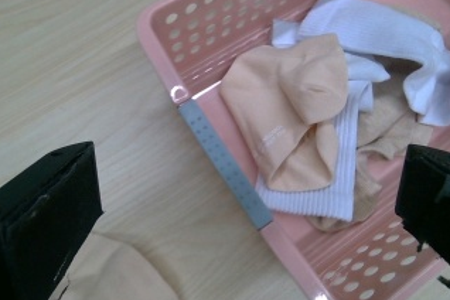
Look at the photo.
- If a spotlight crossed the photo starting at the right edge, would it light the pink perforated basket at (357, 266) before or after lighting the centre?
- Before.
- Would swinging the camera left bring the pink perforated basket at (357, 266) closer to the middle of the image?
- No.
